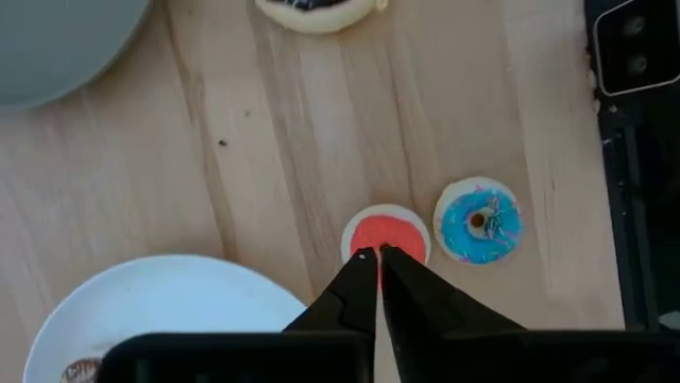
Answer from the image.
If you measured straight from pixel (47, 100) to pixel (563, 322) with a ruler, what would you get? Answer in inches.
~12.8 in.
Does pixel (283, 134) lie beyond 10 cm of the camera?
Yes.
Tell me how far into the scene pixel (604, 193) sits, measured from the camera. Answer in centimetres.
~20.1 cm.
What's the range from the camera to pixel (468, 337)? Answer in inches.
~1.9 in.
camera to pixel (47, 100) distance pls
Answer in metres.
~0.184 m.
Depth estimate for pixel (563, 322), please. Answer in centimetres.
~21.1 cm.
